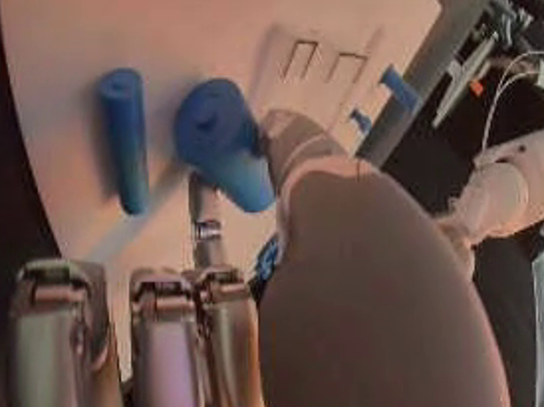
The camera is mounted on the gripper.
The camera's distance to the blue cylinder comes out to 7.9 cm.
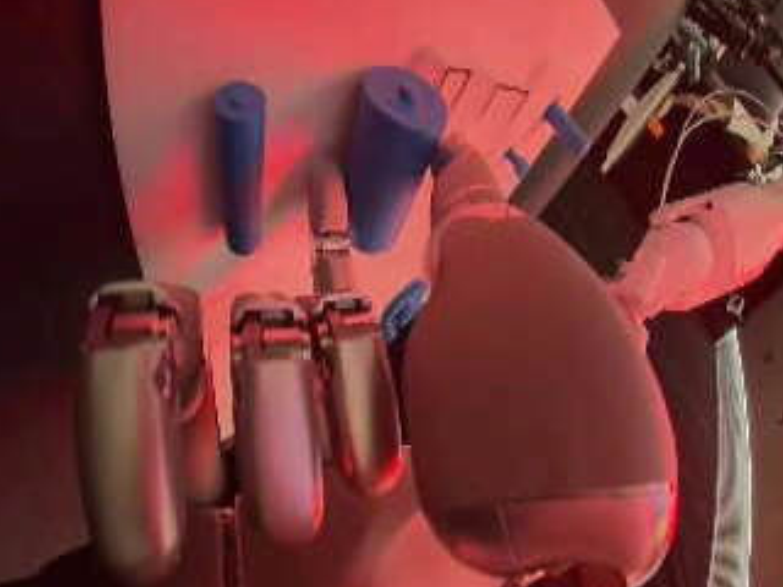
The camera's distance to the thinner blue peg comes out to 8.4 cm.
